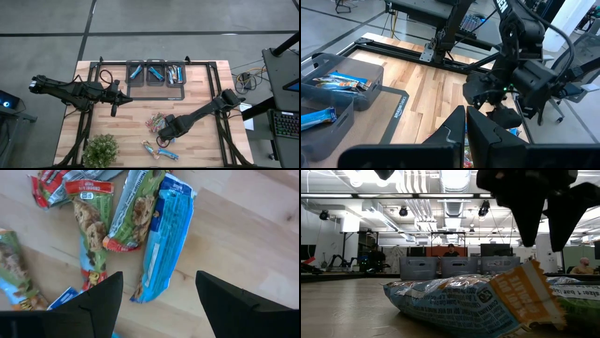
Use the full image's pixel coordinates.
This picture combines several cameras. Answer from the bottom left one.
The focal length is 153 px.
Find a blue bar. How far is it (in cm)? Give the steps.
Location: (163, 240)
Endpoints: (150, 300), (181, 181)
Size in the image = √((181 − 150)² + (300 − 181)²) = 123 px
Actual size ≈ 12.1 cm
Depth = focal length × actual size ÷ size in the image = 153 × 12.1 ÷ 123 = 15.1 cm
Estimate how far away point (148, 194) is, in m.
0.13
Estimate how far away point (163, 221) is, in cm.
13.8
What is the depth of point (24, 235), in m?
0.17
